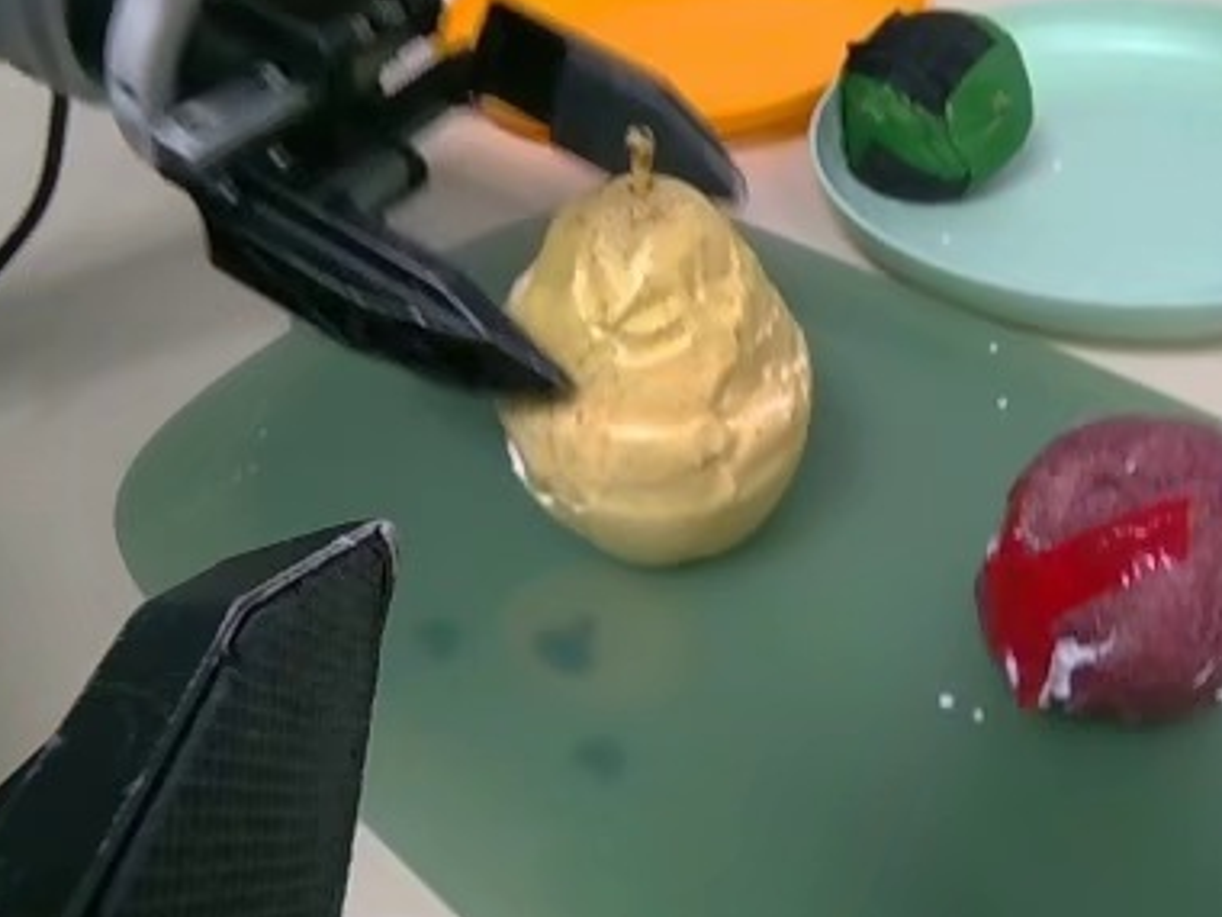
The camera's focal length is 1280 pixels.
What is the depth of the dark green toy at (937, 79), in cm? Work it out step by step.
Physical size ≈ 5.8 cm
Edge pixels: (937, 11), (937, 201)
Size in the image = 201 − 11 = 190 px
Depth = focal length × physical size / size in the image = 1280 × 5.8 / 190 = 39.1 cm
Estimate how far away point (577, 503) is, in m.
0.267
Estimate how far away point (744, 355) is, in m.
0.262
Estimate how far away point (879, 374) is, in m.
0.342
